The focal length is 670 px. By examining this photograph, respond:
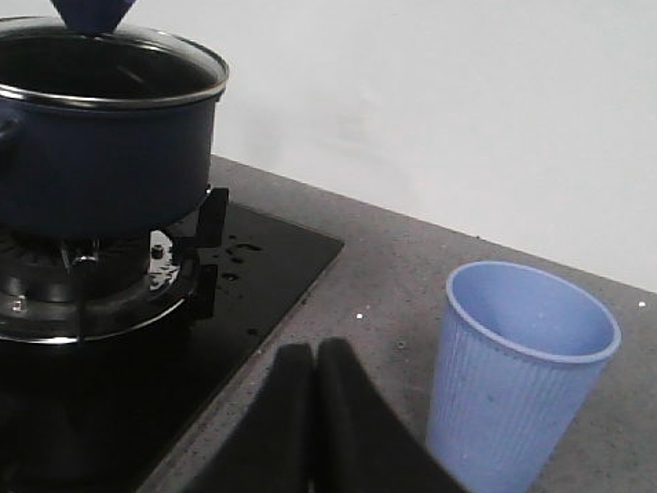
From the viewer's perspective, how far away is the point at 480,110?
1.975 ft

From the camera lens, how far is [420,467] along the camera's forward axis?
7.7cm

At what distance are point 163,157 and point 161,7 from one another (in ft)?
1.121

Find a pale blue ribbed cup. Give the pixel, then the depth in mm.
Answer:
[521, 378], 299 mm

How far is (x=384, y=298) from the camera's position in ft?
1.712

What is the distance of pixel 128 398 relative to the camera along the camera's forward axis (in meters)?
0.374

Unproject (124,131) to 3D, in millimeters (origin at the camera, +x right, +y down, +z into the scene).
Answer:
(-106, -60, 348)

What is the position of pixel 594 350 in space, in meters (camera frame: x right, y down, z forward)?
(0.124, 0.048, 0.322)

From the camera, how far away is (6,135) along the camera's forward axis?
33.2 cm

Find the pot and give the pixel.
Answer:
(83, 146)

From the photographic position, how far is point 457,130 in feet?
2.017

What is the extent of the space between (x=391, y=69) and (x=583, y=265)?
0.816 feet

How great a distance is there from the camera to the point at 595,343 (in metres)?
0.326

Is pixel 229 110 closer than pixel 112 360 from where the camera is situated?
No

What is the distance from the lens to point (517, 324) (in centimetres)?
36.7

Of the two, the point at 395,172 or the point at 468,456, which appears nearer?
the point at 468,456

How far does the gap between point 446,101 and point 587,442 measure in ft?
1.048

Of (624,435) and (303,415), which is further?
(624,435)

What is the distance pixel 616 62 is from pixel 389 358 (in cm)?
31.4
